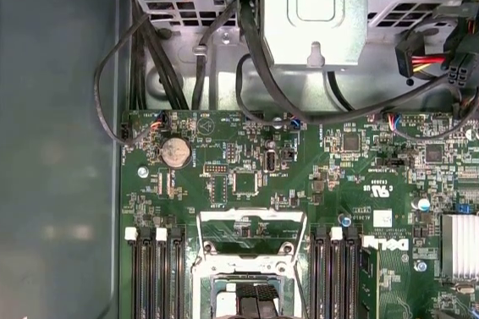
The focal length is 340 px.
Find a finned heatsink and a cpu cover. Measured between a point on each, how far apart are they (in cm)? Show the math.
Finned heatsink: at (470, 244), depth ~ 22.1 cm
Cpu cover: at (252, 234), depth ~ 23.5 cm
Gap in the image plane ~ 14.5 cm
Depth gap = 23.5 - 22.1 = 1.4 cm
Straight-line distance = sqrt(gap in the image plane**2 + depth gap**2) = sqrt(14.5**2 + 1.4**2) = 14.6 cm
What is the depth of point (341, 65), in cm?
15.7
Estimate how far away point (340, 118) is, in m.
0.227
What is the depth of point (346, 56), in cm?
15.4
